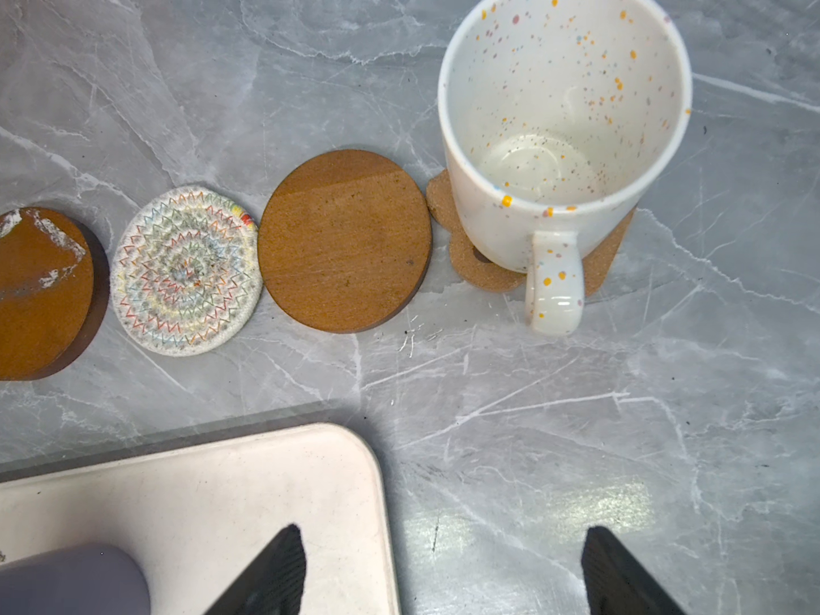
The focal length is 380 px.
Question: What's the fingertip-to-target distance if the target is the speckled mug seen at (563, 118)? Reply in plain English.
Answer: The distance from the fingertips to the speckled mug seen at (563, 118) is 20.5 cm.

Question: Forward gap along the approach axis between gripper tips and the paw coaster seen at (483, 270)? Reply in plain English.
Answer: Measured along the approach axis, the fingertips are short of the paw coaster seen at (483, 270) by 15.7 cm.

Question: I need to line up with the paw coaster seen at (483, 270). How far sideways? Reply in plain English.
Answer: Compared with the fingertips, the paw coaster seen at (483, 270) sits off to the side by 2.3 cm right.

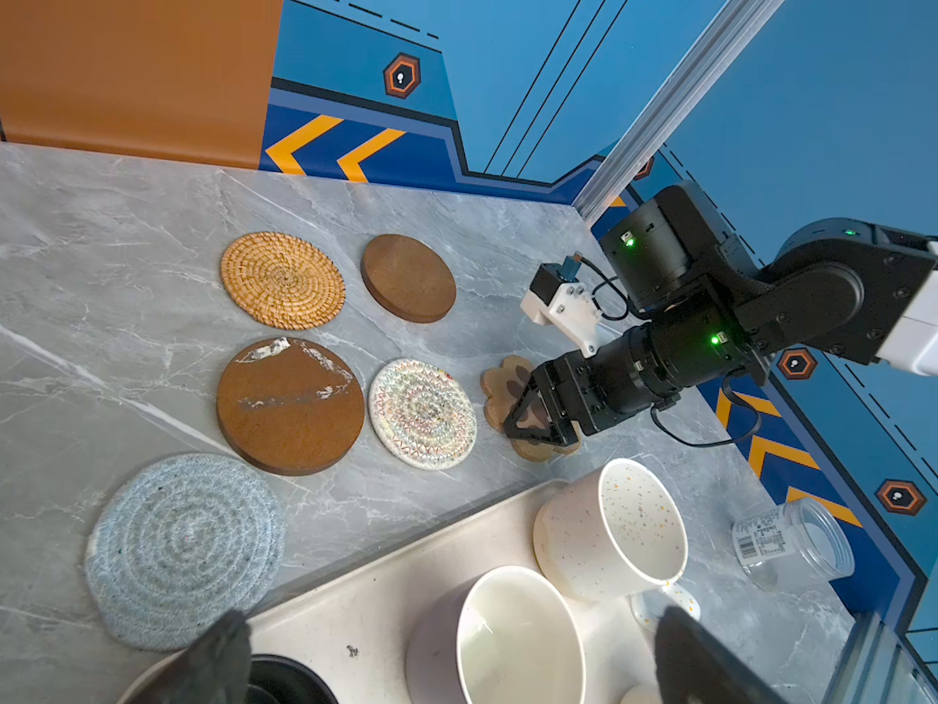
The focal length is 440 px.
Question: What's the fingertip-to-target distance if the target is the grey crocheted coaster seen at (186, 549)? Reply in plain English.
Answer: The distance from the fingertips to the grey crocheted coaster is 24.0 cm.

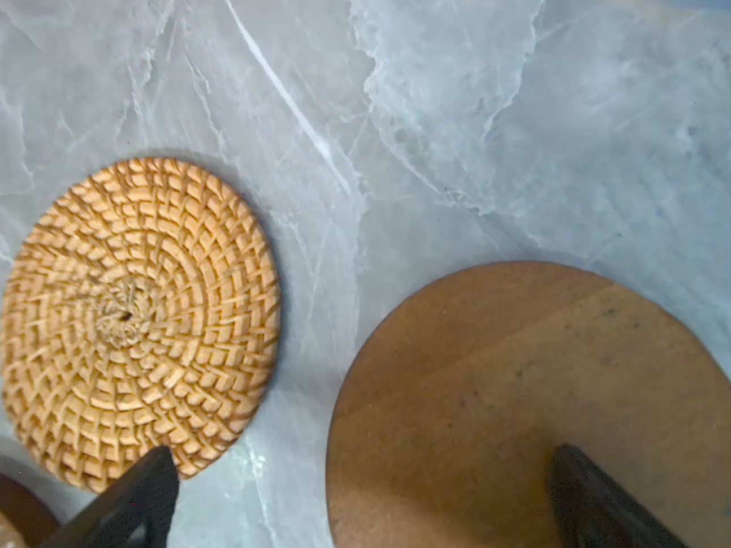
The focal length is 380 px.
Question: What's the fingertip-to-target distance if the target is the plain brown disc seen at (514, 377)? Reply in plain English.
Answer: The distance from the fingertips to the plain brown disc is 4.6 cm.

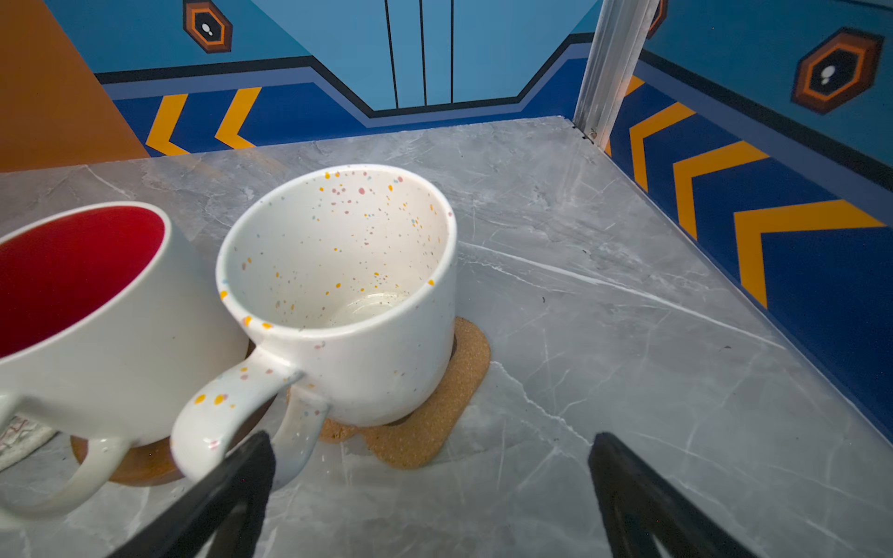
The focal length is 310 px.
Question: What's the fingertip-to-target distance if the target is the paw coaster seen at (435, 430)? Reply in plain English.
Answer: The distance from the fingertips to the paw coaster seen at (435, 430) is 7.6 cm.

